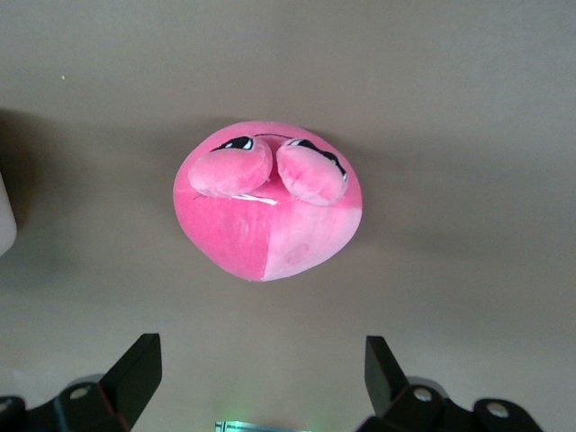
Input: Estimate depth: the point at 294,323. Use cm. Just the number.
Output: 50.6
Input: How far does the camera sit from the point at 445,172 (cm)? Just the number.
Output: 40.4
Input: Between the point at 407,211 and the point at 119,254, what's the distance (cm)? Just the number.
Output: 37.9
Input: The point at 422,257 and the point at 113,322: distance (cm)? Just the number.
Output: 45.3
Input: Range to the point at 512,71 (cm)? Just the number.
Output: 35.6
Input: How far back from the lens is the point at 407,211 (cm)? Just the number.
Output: 42.6
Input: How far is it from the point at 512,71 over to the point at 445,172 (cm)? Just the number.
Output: 12.0
